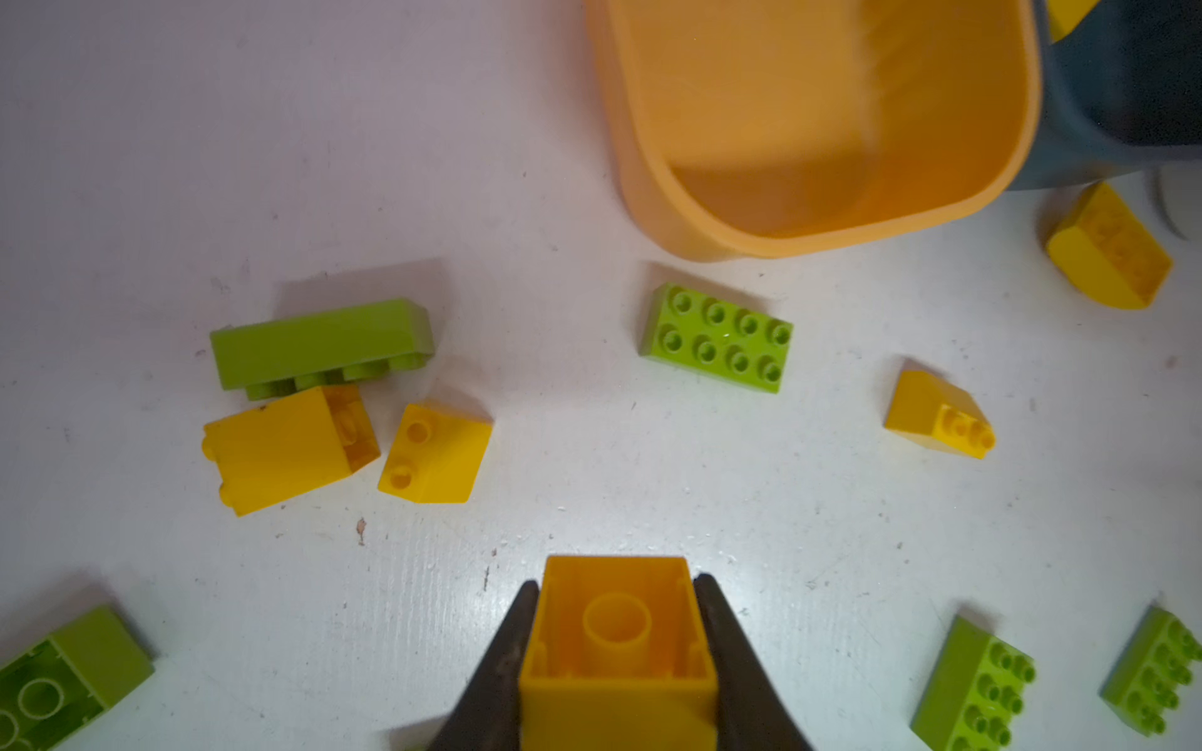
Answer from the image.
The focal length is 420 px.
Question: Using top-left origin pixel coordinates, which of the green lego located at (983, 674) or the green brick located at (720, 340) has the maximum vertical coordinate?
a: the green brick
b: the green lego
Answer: b

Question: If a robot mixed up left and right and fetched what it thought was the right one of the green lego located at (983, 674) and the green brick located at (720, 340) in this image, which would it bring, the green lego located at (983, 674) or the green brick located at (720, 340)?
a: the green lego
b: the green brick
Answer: b

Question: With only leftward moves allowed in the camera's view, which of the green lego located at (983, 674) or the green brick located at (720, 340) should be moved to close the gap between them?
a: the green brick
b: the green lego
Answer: b

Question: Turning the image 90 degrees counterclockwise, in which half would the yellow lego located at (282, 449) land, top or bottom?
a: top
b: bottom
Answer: b

